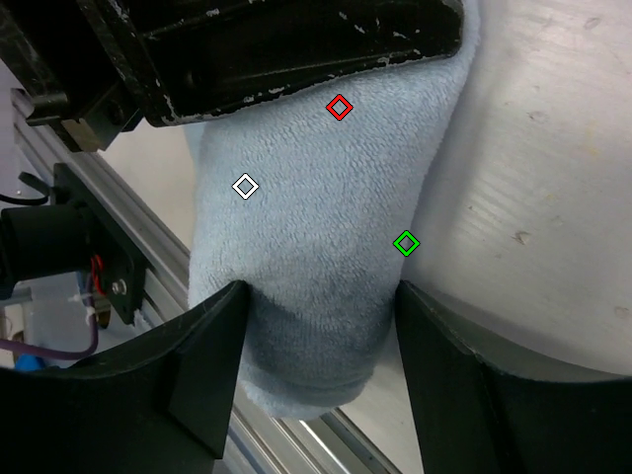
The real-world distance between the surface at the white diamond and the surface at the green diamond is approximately six centimetres.
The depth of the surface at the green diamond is fourteen centimetres.
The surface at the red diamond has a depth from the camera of eleven centimetres.
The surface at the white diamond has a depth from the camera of thirteen centimetres.
